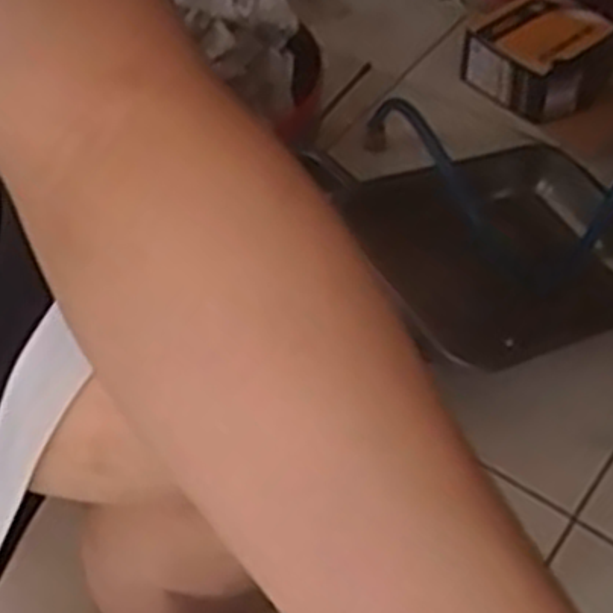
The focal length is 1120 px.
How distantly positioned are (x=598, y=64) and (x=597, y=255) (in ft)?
0.79

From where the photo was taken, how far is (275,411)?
29.4 cm

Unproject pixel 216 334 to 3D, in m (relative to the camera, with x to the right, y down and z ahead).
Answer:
(-0.024, 0.007, 0.300)

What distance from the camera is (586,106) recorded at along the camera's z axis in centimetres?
119.5

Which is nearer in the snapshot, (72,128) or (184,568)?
(72,128)

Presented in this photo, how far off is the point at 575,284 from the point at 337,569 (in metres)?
0.82

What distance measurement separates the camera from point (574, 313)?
104.4cm

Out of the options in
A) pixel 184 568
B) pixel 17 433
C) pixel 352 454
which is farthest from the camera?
pixel 184 568

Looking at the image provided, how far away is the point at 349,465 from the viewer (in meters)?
0.29

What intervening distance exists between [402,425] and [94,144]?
0.367ft

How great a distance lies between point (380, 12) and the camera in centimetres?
131.2

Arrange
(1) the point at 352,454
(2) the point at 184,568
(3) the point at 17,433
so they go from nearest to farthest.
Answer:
(1) the point at 352,454
(3) the point at 17,433
(2) the point at 184,568

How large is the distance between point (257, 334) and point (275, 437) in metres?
0.03

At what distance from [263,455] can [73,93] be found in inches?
4.27

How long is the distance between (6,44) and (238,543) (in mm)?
147

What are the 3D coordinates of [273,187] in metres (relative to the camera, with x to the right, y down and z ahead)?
(-0.009, -0.033, 0.311)

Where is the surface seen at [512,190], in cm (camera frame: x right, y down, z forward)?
(19.6, -11.4, 110.2)

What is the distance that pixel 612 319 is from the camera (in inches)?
40.86

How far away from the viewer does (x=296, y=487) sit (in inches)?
11.49

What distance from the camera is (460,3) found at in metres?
1.31

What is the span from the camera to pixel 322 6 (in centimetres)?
132.3

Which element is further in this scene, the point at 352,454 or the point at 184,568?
the point at 184,568
